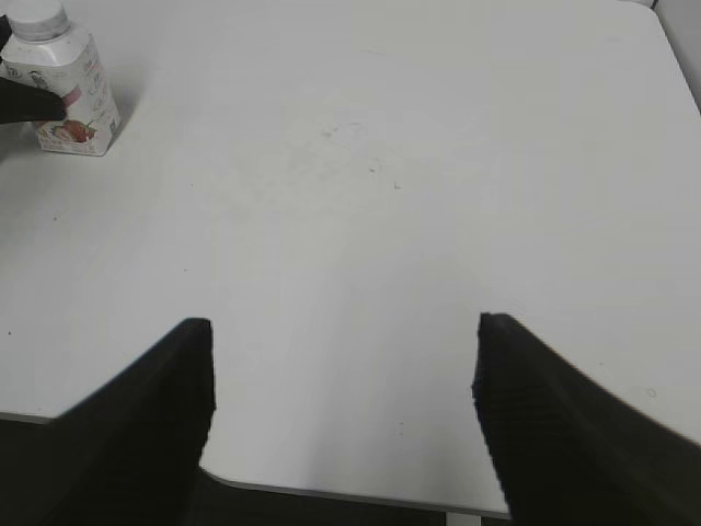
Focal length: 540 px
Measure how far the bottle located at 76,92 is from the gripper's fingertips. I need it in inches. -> 15.9
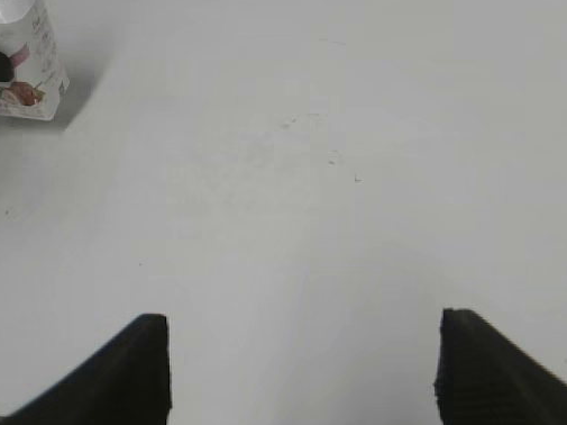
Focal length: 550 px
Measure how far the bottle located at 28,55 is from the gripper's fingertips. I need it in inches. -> 15.8
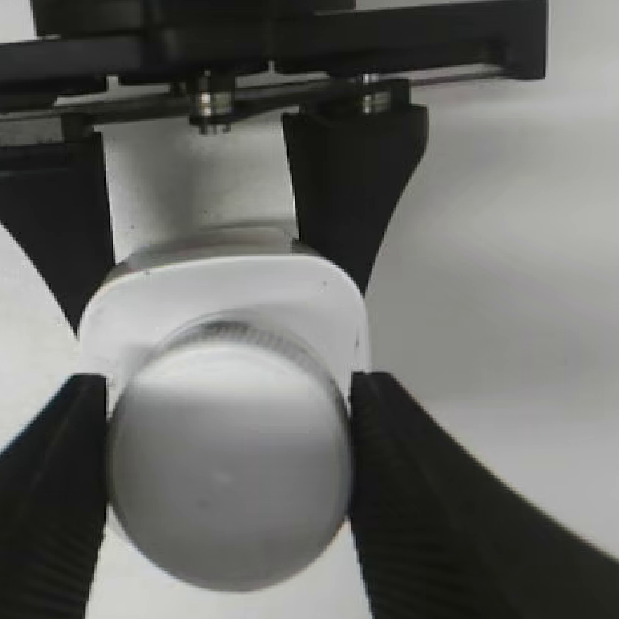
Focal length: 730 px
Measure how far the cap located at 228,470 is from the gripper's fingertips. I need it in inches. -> 0.7
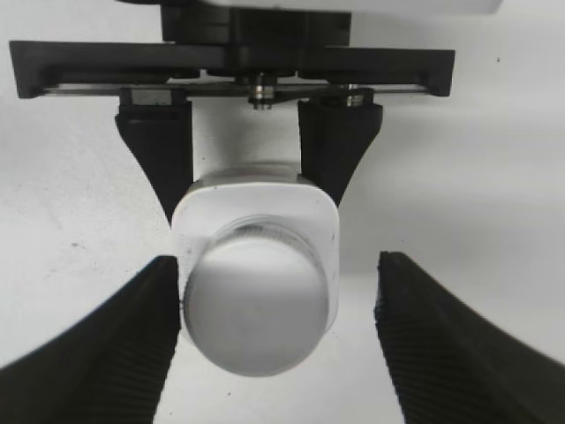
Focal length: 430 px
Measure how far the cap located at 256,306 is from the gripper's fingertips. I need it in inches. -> 0.4
